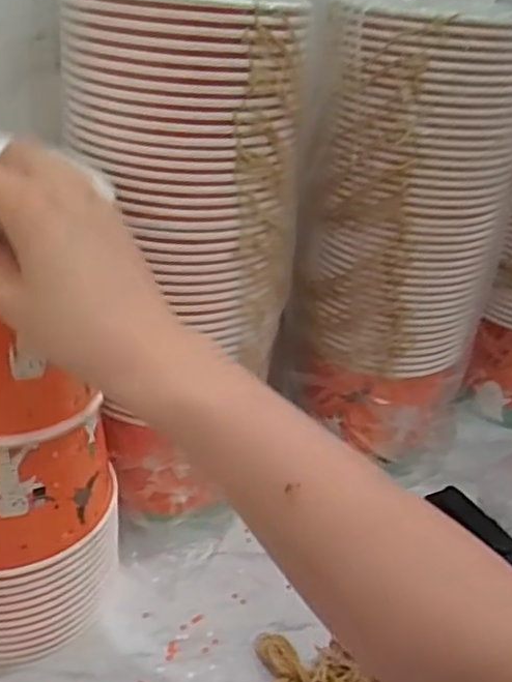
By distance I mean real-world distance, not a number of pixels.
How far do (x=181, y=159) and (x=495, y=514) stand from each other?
41.5 centimetres

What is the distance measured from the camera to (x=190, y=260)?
500 millimetres

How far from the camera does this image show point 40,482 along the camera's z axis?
0.463 metres

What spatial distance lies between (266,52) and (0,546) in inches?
14.35

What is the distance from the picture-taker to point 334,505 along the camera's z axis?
0.302 metres

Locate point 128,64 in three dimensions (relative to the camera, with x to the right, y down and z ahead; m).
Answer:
(-0.082, -0.176, 0.453)

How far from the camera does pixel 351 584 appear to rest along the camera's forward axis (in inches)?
12.07

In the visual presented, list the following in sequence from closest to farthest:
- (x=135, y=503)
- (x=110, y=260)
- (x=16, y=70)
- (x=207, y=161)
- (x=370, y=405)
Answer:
(x=110, y=260)
(x=207, y=161)
(x=16, y=70)
(x=135, y=503)
(x=370, y=405)

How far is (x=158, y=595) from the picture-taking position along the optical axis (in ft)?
1.896

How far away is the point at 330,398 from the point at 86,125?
37.3 centimetres

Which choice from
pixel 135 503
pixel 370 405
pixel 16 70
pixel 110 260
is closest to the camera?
pixel 110 260

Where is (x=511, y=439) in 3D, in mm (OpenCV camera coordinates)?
(279, 107, 778)

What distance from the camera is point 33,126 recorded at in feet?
1.834

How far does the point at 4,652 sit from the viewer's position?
1.680 feet

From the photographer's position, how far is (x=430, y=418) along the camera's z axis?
69.7 cm

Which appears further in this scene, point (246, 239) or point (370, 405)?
point (370, 405)

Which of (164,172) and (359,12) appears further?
(359,12)

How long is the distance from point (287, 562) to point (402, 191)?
1.142 ft

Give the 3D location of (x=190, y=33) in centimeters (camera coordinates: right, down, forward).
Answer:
(-4.1, -19.0, 44.1)

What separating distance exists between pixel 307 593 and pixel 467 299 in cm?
40.7

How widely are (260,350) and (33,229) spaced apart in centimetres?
28.8

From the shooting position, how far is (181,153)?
0.473 m

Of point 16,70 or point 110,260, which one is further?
point 16,70
